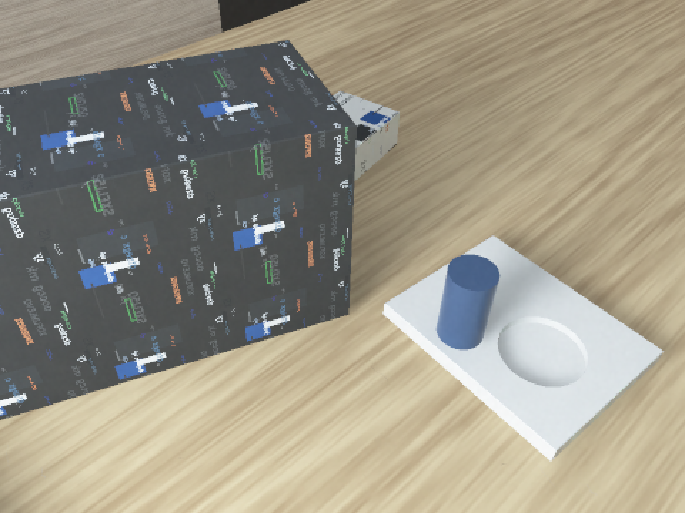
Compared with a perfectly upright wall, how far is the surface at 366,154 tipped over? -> 0 degrees.
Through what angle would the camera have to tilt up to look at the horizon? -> 44 degrees.
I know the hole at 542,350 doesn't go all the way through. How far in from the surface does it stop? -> 0.5 cm.
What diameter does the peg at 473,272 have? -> 2.9 cm.
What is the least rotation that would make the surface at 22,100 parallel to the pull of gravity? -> 90 degrees.
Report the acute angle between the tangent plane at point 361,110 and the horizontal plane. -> 0 degrees.
